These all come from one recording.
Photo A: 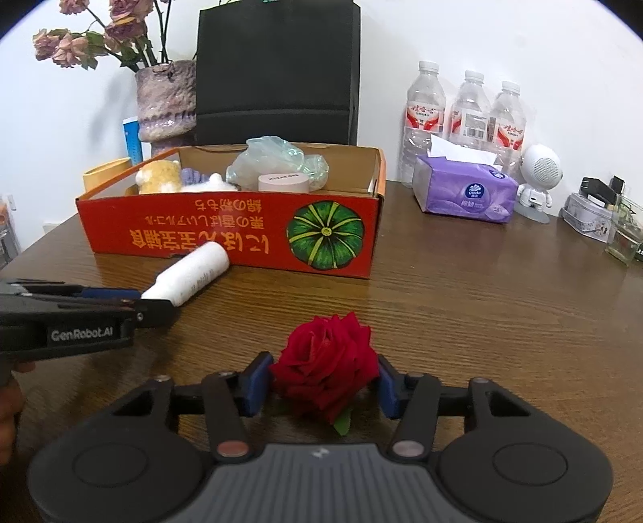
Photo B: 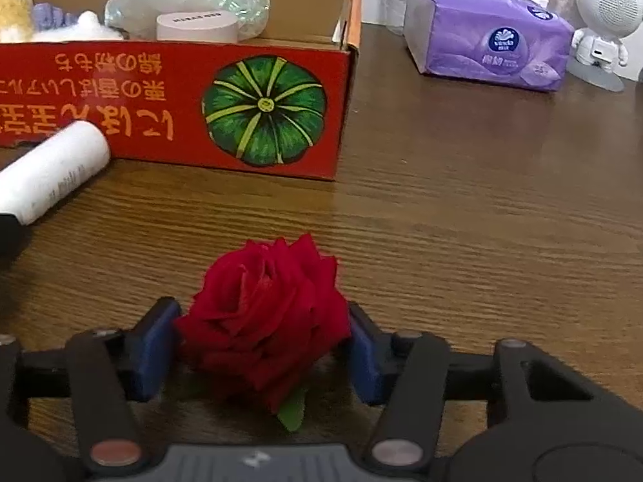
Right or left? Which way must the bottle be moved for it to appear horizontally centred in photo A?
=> right
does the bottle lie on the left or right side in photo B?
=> left
